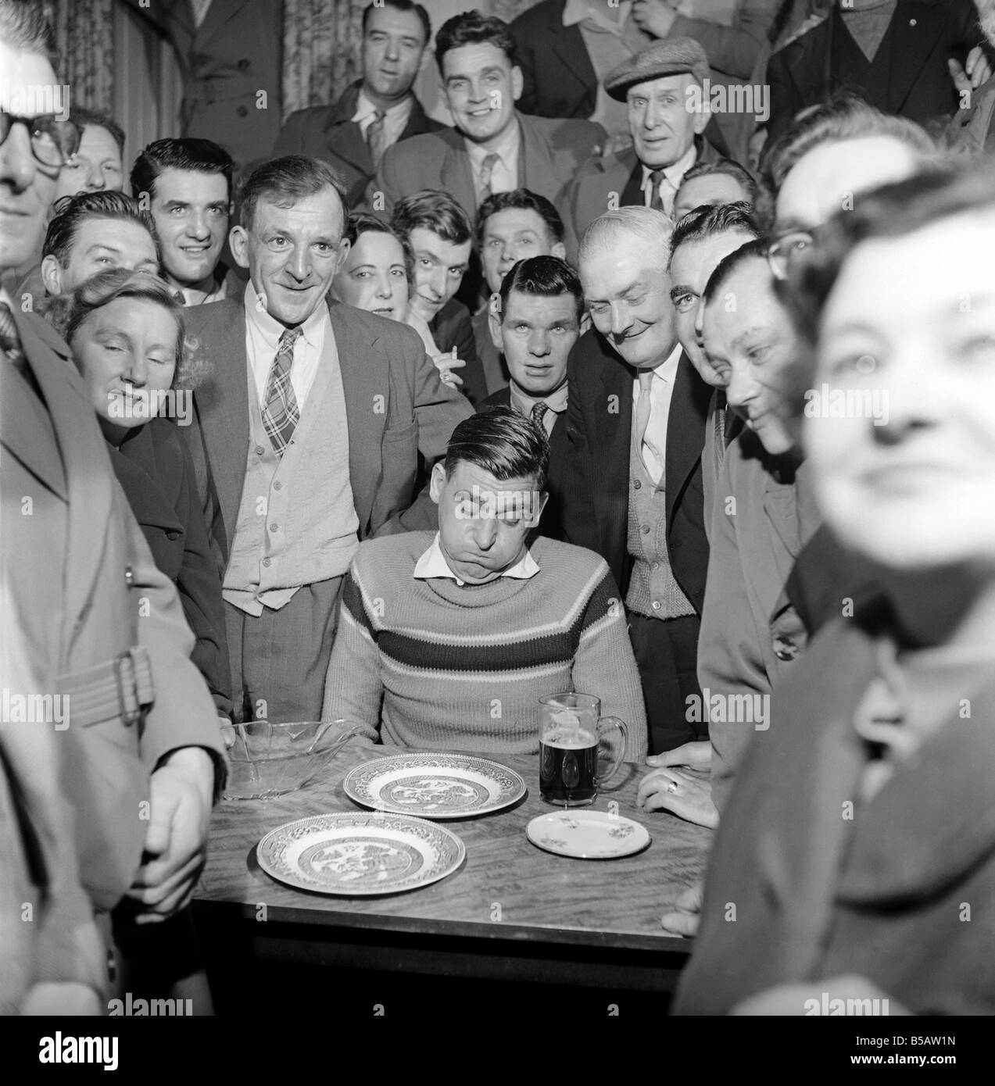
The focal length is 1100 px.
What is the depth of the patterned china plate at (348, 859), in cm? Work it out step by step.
Endpoints: (256, 854), (466, 854)
Actual size ≈ 31.4 cm
Size in the image = 466 − 256 = 210 px
Distance from the camera = focal length × actual size / size in the image = 1100 × 31.4 / 210 = 164.5 cm
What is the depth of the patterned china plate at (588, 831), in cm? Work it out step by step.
Endpoints: (525, 832), (651, 839)
Actual size ≈ 19.5 cm
Size in the image = √((651 − 525)² + (839 − 832)²) = 126 px
Distance from the camera = focal length × actual size / size in the image = 1100 × 19.5 / 126 = 170.2 cm
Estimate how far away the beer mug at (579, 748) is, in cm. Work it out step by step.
Endpoints: (578, 692), (578, 806)
Actual size ≈ 18.8 cm
Size in the image = 806 − 692 = 114 px
Distance from the camera = focal length × actual size / size in the image = 1100 × 18.8 / 114 = 181.4 cm
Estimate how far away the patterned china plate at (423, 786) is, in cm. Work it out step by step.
Endpoints: (342, 787), (526, 787)
Actual size ≈ 31.8 cm
Size in the image = 526 − 342 = 184 px
Distance from the camera = focal length × actual size / size in the image = 1100 × 31.8 / 184 = 190.1 cm
